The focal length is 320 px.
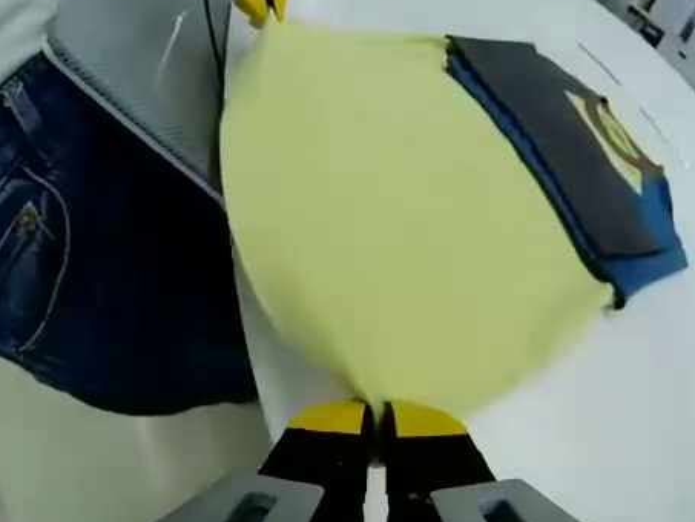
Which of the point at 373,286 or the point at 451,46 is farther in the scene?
the point at 451,46

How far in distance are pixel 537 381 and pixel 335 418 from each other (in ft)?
0.453

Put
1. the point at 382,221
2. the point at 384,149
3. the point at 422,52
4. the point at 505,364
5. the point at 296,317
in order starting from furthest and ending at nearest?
the point at 422,52
the point at 384,149
the point at 382,221
the point at 505,364
the point at 296,317

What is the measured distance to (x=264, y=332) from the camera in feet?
0.573

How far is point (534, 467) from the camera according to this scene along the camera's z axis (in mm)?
140

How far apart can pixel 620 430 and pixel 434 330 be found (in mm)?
167

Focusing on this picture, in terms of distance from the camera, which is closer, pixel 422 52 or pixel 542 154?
pixel 542 154

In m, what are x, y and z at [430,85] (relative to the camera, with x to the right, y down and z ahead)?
(0.073, -0.159, 0.257)

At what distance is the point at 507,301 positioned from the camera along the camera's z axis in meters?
0.172

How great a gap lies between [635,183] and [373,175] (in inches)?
10.76

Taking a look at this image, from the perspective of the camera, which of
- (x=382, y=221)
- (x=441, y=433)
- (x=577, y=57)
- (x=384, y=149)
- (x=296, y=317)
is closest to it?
(x=441, y=433)

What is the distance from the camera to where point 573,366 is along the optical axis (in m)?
0.165

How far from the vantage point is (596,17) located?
0.491m

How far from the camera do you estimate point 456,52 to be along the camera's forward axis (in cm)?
27.7

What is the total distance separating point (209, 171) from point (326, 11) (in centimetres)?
29.0

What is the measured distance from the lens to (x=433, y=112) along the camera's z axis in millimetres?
239

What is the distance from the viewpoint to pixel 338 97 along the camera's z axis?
0.234 m

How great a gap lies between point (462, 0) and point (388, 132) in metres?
0.400

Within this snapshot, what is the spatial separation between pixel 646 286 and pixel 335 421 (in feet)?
0.877

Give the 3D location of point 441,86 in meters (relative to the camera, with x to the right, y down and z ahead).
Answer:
(0.083, -0.159, 0.257)

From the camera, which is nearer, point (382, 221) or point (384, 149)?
point (382, 221)

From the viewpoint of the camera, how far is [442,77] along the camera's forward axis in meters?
0.264

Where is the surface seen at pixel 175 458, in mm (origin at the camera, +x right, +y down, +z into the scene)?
(-478, 540, 682)
